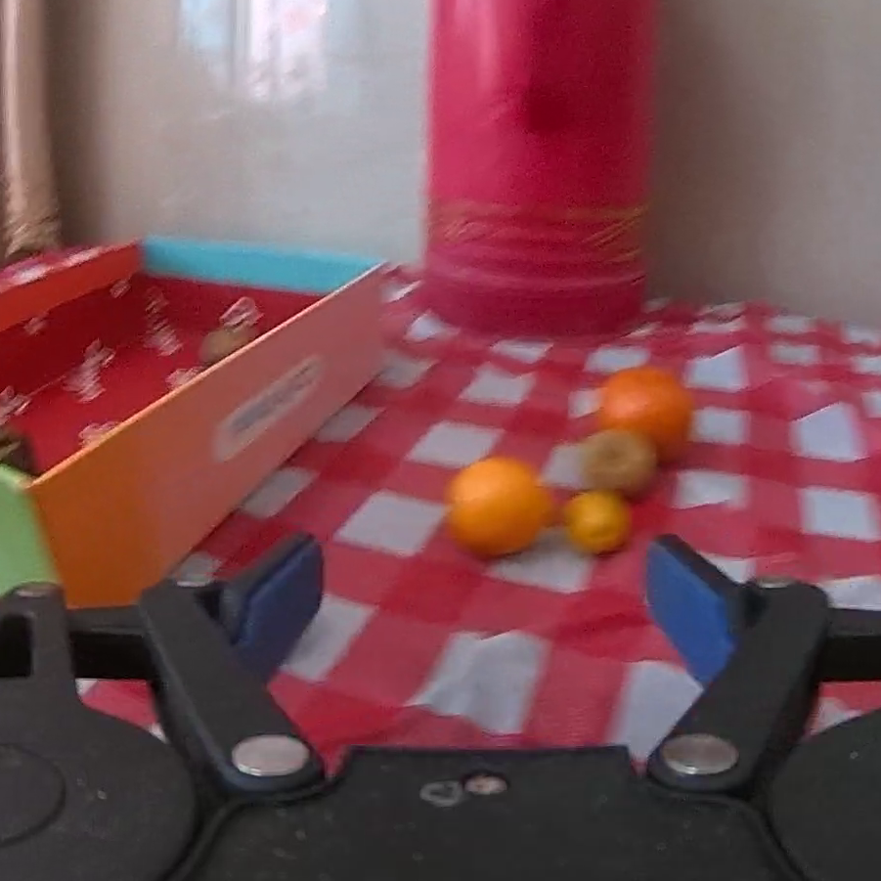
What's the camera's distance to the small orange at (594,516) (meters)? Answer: 0.23 meters
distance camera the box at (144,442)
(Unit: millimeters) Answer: 189 millimeters
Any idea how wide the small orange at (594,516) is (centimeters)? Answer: 2 centimeters
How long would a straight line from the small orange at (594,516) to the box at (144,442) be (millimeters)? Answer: 138 millimeters
